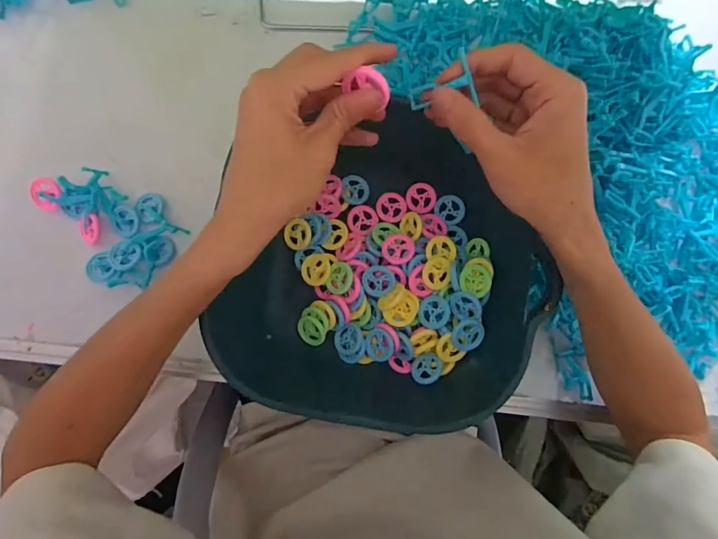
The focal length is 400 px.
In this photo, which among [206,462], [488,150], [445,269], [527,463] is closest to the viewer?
[488,150]

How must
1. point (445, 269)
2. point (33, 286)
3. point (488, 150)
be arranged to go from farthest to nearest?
point (33, 286), point (445, 269), point (488, 150)

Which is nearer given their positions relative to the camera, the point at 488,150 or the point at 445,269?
the point at 488,150

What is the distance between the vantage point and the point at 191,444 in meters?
0.504

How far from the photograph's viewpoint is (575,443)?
657 mm

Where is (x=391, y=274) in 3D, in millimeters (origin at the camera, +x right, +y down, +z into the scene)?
(29, 5, 362)

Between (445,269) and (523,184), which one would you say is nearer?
(523,184)

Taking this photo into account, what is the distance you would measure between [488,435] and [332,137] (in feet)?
1.787

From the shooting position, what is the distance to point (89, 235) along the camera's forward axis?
37.2cm

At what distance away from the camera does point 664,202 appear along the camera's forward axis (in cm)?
42.4

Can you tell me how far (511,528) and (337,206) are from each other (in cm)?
32.0

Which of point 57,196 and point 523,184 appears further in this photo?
point 57,196

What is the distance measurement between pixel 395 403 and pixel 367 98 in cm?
25.9

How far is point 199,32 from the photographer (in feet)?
1.313

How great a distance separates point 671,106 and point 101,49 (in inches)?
21.69

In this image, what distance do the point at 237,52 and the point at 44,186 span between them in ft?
0.726

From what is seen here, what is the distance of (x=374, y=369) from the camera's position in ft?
1.224

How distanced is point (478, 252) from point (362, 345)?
0.456ft

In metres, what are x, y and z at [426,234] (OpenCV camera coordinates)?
(0.064, -0.033, 0.384)

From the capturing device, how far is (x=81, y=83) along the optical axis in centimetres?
38.5

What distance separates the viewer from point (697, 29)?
0.486m

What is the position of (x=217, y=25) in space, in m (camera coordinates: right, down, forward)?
(-0.142, -0.245, 0.404)

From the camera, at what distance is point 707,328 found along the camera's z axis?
40.2 cm
